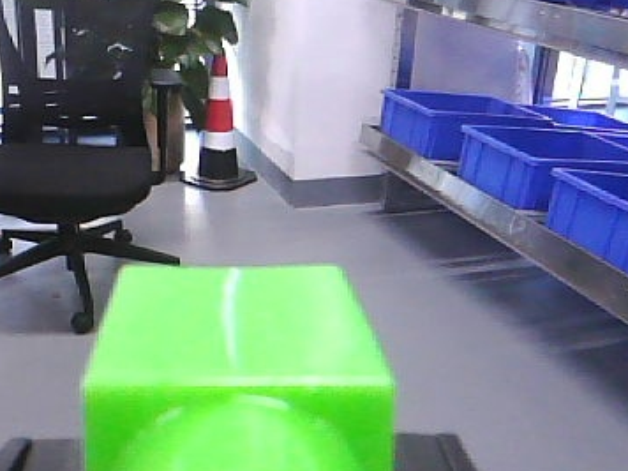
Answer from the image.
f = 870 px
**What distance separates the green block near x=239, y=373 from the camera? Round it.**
3 in

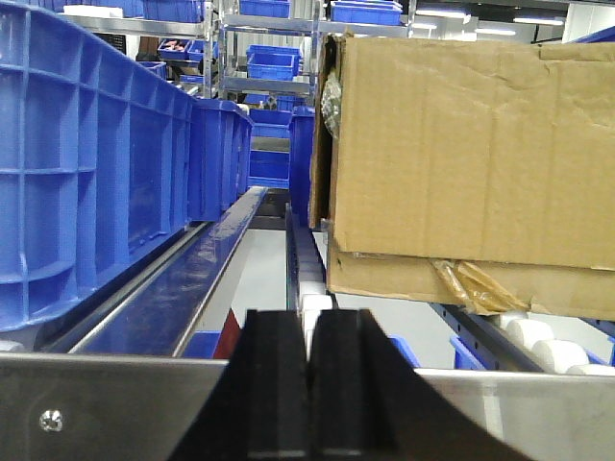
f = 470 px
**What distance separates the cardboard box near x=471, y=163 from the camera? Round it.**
13 in

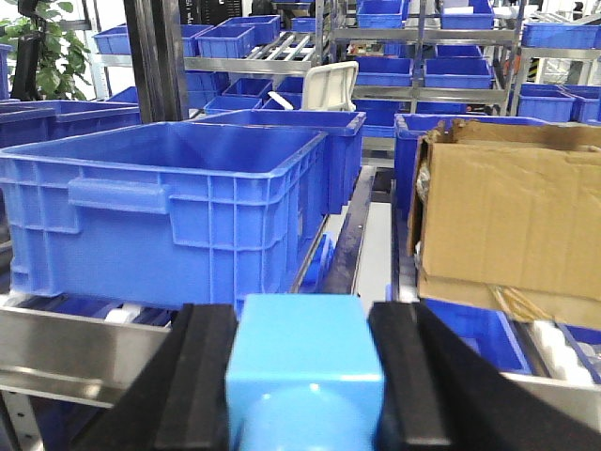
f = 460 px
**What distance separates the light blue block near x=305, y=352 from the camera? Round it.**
4 in

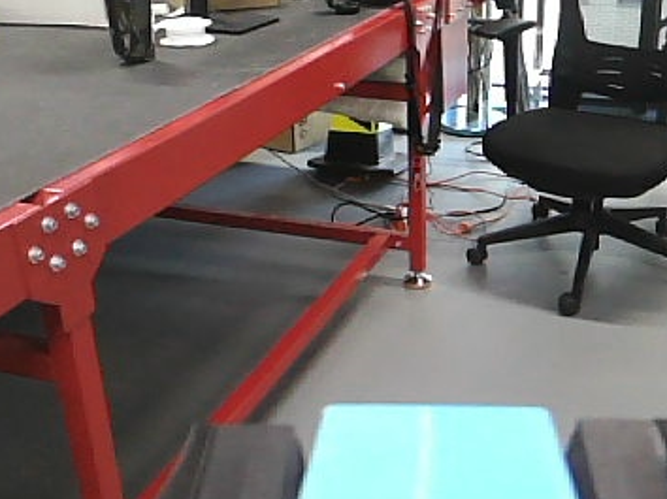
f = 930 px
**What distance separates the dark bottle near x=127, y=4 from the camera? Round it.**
62 in

